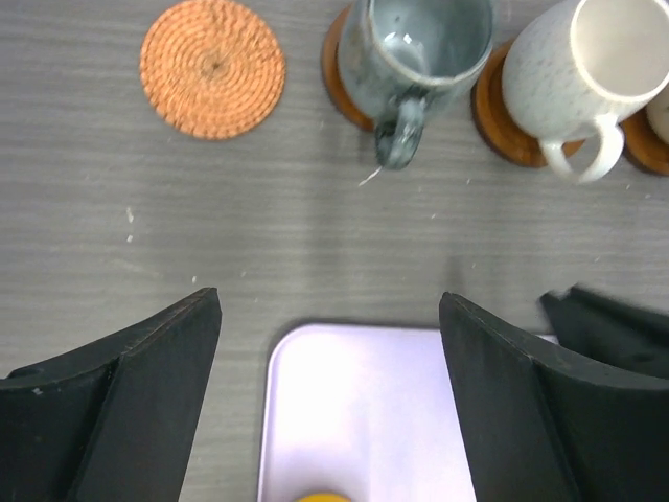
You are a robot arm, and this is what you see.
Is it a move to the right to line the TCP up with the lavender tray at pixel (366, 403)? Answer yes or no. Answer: yes
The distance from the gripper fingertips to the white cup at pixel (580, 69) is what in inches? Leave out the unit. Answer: 8.8
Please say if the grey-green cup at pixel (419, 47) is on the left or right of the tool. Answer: right
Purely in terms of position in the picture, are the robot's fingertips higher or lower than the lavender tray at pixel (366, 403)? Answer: higher
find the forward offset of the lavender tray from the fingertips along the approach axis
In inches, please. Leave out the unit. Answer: 1.3
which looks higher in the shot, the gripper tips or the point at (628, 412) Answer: the gripper tips
